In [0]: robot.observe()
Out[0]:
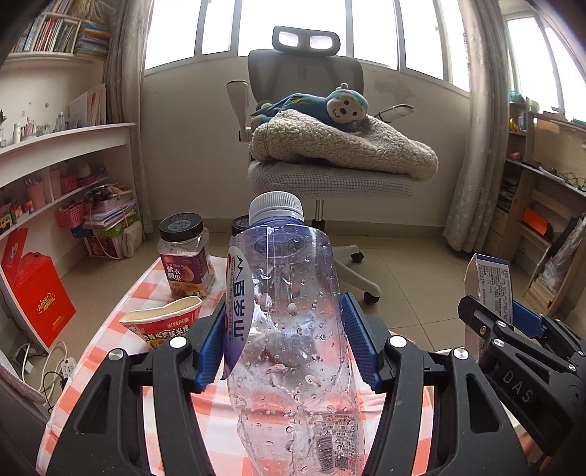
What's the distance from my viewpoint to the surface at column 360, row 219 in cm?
Approx. 135.7 cm.
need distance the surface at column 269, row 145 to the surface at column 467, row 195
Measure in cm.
Approx. 122.7 cm.
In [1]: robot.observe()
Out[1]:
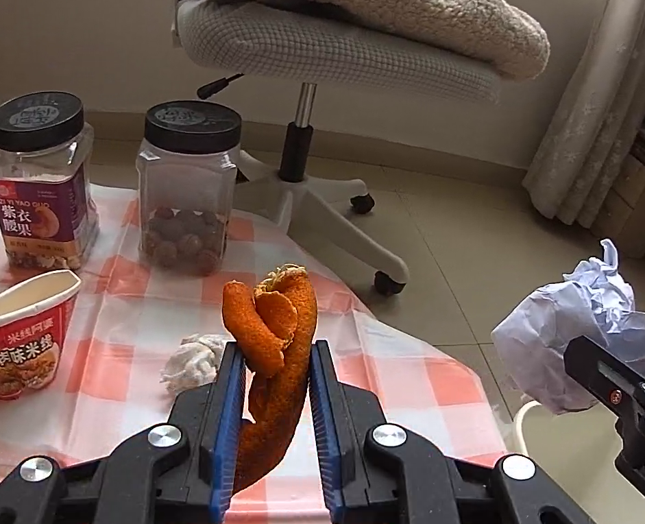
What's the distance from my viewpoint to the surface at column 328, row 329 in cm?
Approx. 41.3 cm.
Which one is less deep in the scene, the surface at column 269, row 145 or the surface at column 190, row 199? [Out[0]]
The surface at column 269, row 145.
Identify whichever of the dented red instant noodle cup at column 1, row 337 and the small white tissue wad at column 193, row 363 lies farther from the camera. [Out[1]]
The small white tissue wad.
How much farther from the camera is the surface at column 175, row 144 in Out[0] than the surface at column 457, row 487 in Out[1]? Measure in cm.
104.2 cm.
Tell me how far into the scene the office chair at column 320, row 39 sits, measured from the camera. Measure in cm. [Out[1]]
Approx. 42.1 cm.
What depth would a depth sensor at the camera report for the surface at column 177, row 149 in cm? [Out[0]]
Approx. 112.8 cm.
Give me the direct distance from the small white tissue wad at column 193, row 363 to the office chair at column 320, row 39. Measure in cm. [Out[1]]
Approx. 35.6 cm.
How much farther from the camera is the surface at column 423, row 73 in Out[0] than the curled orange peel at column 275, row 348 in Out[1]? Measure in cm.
80.0 cm.
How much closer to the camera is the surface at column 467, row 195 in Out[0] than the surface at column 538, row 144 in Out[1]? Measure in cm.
44.6 cm.
